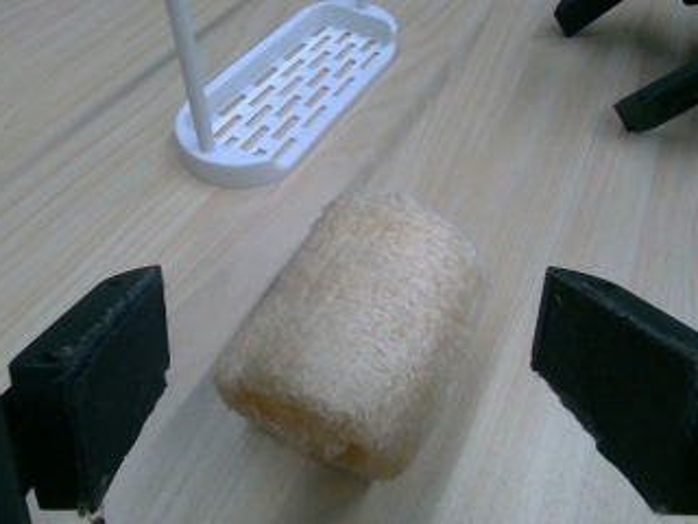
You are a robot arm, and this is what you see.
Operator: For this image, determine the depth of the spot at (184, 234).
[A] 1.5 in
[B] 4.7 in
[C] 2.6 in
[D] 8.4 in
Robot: D
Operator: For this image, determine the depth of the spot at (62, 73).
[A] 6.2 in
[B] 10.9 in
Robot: B
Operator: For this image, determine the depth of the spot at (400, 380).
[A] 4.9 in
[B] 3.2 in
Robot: A
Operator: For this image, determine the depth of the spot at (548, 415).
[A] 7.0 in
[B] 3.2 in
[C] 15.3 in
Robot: A
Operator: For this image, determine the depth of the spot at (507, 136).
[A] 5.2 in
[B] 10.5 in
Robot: B
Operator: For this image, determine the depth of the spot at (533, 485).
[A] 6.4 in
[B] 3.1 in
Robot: A
